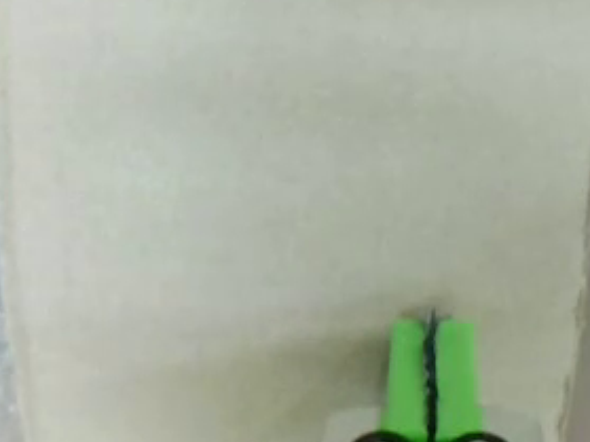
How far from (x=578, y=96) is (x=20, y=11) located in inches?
4.08

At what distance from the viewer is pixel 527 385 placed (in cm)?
14.2

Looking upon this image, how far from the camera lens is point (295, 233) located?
135mm

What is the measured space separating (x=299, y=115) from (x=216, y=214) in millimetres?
23

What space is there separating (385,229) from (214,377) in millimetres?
44

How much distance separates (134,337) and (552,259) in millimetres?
80

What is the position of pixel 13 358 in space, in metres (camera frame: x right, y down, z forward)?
(-0.059, 0.029, 0.149)

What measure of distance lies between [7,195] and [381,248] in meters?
0.07

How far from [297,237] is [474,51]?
0.05 m

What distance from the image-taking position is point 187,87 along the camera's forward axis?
0.423ft

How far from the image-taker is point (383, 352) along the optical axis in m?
0.14

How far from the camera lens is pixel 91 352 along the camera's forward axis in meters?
0.14

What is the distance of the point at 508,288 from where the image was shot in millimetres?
137

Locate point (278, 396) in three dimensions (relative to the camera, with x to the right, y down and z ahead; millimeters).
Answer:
(-4, 34, 144)

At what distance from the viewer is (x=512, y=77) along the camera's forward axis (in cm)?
12.7

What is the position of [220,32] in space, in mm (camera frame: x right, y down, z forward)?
(-13, -32, 126)

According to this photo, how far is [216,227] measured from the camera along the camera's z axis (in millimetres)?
135

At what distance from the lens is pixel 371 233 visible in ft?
0.44

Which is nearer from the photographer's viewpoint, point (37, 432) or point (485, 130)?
point (485, 130)
